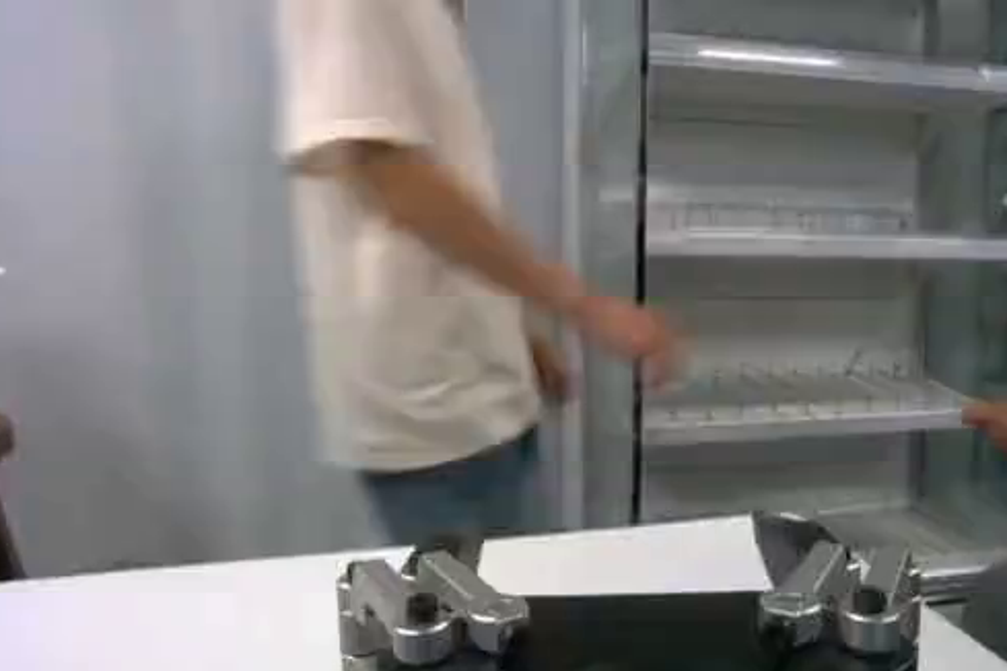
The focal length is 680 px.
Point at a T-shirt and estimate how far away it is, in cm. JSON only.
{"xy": [427, 396], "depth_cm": 82.1}
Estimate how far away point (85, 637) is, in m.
0.473
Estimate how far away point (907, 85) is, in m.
1.451
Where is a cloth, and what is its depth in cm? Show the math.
Pixel: (464, 499)
Edges: (375, 522), (538, 479)
Apparent span = √((538 - 375)² + (522 - 479)²) = 169 px
True span ≈ 22.4 cm
Depth = focal length · true span / apparent span = 680 · 22.4 / 169 = 90.1 cm
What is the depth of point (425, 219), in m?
0.709
